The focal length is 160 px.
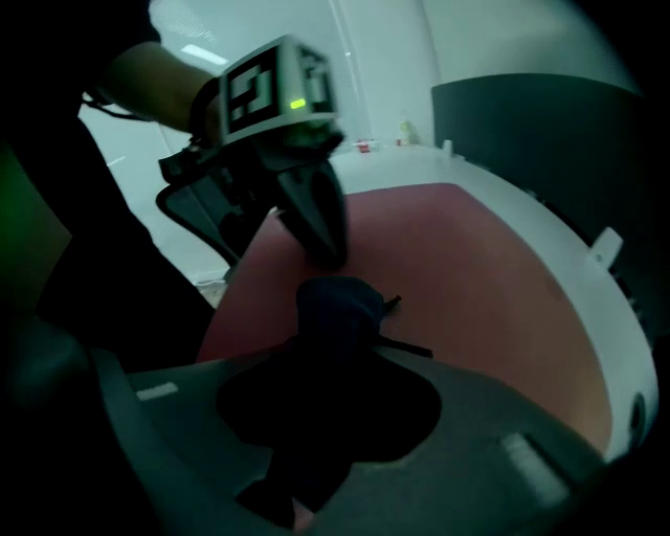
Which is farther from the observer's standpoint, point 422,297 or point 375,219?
point 375,219

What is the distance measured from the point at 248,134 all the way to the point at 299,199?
0.060 m

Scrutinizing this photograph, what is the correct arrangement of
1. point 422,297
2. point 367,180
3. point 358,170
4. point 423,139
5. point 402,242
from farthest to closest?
point 423,139 > point 358,170 > point 367,180 > point 402,242 > point 422,297

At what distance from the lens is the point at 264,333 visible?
130 millimetres

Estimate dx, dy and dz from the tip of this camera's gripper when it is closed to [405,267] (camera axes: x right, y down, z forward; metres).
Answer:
(0.079, -0.051, 0.040)

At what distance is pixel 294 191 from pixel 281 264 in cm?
10.2

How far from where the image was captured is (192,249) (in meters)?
1.117

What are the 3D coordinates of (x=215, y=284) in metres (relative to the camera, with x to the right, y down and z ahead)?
(-1.085, 0.173, 1.266)

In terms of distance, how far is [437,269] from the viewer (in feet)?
0.446

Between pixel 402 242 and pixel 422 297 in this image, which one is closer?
pixel 422 297

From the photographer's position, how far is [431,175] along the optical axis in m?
0.303

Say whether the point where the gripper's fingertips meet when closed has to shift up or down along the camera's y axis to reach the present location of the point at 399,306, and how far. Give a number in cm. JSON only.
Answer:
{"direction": "up", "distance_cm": 2.0}

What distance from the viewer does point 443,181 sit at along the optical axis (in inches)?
10.72

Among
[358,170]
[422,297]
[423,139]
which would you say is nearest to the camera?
[422,297]

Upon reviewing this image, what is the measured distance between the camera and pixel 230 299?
16.8 cm

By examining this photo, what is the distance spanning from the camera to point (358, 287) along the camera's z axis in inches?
3.96

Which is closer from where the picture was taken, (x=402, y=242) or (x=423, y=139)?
(x=402, y=242)

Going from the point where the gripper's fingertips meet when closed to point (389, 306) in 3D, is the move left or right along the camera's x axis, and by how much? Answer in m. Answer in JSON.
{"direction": "right", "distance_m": 0.054}

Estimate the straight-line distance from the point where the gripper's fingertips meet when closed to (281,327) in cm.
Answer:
4.6

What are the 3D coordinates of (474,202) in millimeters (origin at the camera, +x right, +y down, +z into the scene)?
(235, -104, 199)

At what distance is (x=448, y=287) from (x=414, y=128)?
2.975 ft

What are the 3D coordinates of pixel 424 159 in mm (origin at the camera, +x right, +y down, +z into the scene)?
(294, -338, 407)

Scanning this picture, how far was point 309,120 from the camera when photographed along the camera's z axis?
0.294ft

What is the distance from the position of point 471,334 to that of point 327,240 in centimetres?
14.1

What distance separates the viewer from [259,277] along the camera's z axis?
0.602ft

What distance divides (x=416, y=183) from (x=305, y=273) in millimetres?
291

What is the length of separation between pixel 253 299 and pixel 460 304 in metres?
0.198
